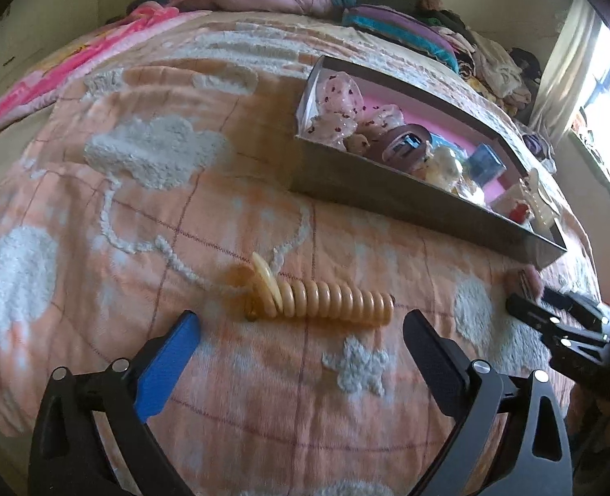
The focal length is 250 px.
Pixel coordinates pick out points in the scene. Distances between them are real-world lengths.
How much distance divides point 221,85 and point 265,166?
14.0 cm

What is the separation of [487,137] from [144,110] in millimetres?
458

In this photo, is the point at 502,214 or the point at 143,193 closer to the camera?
the point at 143,193

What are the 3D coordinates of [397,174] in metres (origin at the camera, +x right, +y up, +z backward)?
(0.053, 0.041, -0.131)

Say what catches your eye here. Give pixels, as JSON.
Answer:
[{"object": "beige spiral hair tie", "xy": [321, 303]}, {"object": "pink blanket", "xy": [55, 79]}]

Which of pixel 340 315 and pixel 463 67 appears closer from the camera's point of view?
pixel 340 315

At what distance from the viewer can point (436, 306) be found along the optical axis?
13.8 centimetres

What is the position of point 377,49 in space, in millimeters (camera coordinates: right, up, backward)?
(197, 528, -492)

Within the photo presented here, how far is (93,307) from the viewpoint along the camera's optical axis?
93 millimetres

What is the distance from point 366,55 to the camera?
437 millimetres

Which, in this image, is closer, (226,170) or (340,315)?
(340,315)

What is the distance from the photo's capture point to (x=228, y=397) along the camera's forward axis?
95 millimetres

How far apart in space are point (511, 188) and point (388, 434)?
9.67 inches

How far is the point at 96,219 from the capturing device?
112 millimetres

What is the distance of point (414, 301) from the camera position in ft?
0.45

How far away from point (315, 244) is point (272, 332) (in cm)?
5.4

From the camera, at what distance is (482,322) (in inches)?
5.55

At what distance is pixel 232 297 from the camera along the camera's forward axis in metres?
0.12
